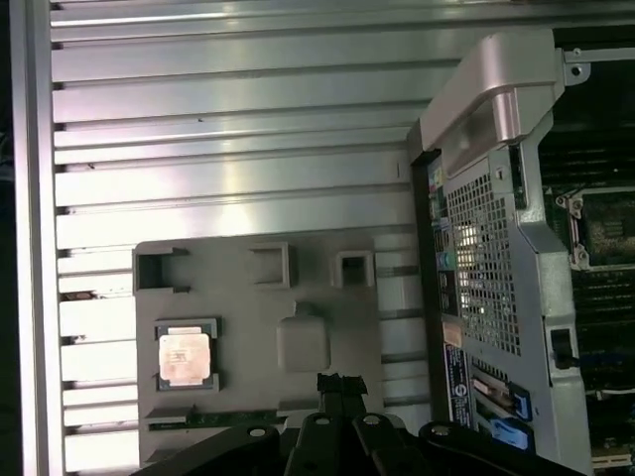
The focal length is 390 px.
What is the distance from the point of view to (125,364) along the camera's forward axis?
1.157 ft

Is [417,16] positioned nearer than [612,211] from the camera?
No

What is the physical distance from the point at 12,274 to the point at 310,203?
28.9 cm

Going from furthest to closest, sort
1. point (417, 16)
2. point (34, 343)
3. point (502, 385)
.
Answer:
point (417, 16), point (34, 343), point (502, 385)

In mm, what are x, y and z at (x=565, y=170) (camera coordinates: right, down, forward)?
(227, -67, 357)

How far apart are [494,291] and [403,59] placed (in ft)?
0.815

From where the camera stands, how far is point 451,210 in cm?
30.7

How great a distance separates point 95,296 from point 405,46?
1.237 ft

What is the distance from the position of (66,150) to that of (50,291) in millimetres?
132

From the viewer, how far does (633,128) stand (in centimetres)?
35.9

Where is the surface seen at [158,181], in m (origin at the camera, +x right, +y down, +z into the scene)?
(-0.148, -0.057, 0.365)

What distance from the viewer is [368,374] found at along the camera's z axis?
353mm

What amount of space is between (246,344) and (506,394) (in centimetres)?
21.2

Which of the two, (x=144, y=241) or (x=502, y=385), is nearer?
(x=502, y=385)

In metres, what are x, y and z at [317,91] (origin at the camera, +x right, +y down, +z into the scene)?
(0.001, -0.145, 0.375)

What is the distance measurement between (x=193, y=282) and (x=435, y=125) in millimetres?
241

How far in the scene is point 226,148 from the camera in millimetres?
369

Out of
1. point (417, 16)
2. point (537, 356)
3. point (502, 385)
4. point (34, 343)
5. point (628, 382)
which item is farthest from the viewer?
point (417, 16)

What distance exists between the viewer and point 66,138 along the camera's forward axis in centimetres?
36.5

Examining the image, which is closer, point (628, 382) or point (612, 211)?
point (628, 382)

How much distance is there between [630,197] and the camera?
0.355 metres

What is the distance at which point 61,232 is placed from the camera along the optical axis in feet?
1.176

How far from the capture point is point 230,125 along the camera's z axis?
371mm
